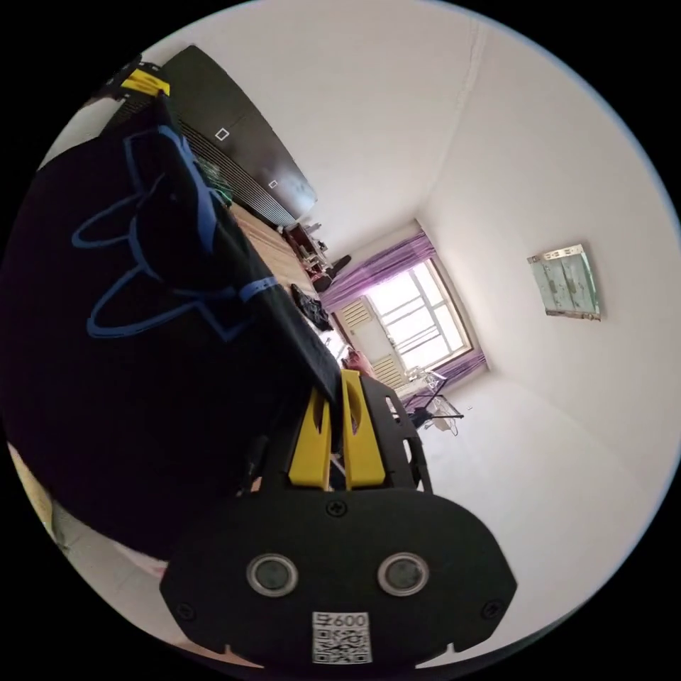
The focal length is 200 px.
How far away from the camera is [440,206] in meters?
3.162

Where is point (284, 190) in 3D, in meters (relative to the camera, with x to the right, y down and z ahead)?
(-0.643, -1.810, 1.798)

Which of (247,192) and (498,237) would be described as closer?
(247,192)

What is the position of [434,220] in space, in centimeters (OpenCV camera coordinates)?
(215.5, -295.9, 372.2)

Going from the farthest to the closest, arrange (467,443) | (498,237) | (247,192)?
1. (467,443)
2. (498,237)
3. (247,192)

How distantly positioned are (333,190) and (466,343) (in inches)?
200.05

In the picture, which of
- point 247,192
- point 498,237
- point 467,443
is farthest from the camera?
point 467,443

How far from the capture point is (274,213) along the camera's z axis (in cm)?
207.6

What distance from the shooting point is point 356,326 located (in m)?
5.338

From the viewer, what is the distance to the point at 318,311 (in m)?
1.918

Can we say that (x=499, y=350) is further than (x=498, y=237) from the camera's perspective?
Yes

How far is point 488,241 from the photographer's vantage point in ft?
8.338

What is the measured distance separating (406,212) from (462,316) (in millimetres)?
3082

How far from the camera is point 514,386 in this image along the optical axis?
3561mm

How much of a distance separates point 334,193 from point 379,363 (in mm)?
4227

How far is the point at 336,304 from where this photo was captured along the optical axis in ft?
16.945

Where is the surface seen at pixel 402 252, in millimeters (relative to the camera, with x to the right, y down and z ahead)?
(1615, -2512, 4706)

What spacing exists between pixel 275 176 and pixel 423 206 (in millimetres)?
3804

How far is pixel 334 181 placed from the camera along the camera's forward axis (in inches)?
85.03

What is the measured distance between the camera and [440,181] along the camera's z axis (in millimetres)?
2626

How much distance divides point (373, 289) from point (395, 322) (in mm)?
1080

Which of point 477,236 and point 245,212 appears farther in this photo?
point 477,236

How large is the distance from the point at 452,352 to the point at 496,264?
10.077ft
